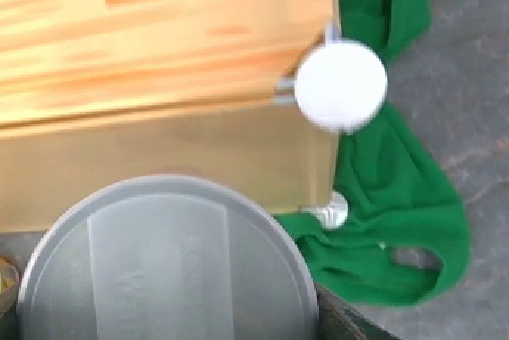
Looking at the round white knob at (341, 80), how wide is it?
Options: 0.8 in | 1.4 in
1.4 in
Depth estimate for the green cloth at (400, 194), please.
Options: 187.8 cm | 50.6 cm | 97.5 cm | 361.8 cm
50.6 cm
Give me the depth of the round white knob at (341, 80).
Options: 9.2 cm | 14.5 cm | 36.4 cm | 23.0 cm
23.0 cm
